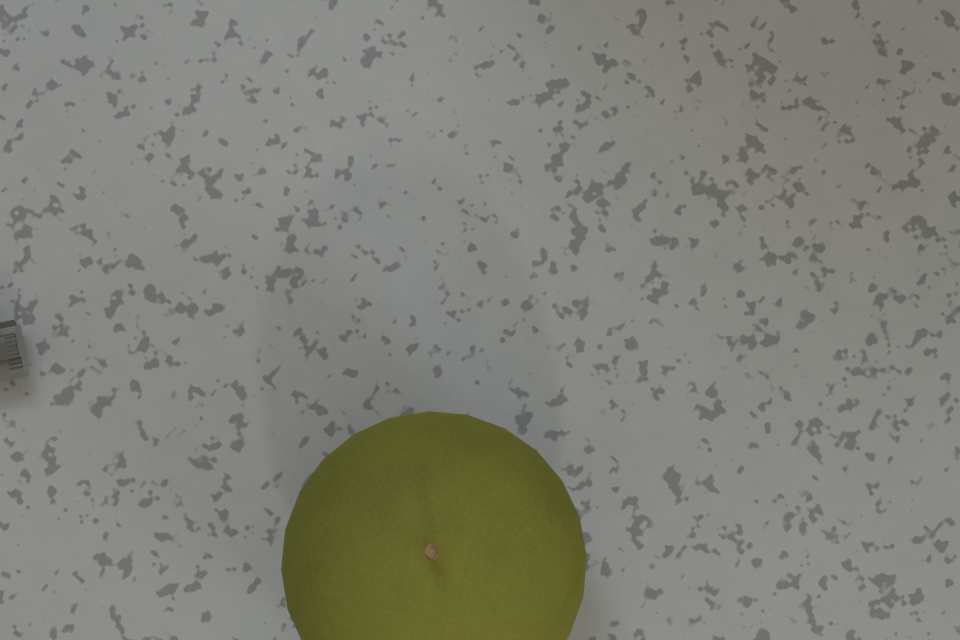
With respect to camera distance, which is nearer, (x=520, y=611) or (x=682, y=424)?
(x=520, y=611)

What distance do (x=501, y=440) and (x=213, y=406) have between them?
0.253 ft

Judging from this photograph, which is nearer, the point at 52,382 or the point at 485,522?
the point at 485,522

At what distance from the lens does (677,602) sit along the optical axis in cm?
48.0

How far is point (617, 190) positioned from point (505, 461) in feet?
0.283

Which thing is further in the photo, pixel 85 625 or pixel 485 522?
pixel 85 625

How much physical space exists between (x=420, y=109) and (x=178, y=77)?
55 millimetres

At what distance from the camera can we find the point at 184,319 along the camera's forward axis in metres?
0.490

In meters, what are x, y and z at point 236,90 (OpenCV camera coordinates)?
(-0.055, -0.052, 0.499)

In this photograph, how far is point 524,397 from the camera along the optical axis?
1.599ft

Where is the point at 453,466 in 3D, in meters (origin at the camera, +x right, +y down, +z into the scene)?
(-0.005, 0.029, 0.431)

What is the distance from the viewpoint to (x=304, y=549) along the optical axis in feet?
1.427

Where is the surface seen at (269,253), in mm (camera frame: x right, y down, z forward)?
(-47, -15, 492)

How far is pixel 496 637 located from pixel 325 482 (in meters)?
0.046

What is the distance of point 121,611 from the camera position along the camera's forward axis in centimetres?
47.9

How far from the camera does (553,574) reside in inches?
17.04

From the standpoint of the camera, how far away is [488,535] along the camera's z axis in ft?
1.398

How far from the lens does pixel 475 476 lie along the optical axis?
0.431 m

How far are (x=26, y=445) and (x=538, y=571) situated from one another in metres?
0.126

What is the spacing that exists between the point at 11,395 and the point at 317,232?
76 mm

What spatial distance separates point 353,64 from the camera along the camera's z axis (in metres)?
0.500
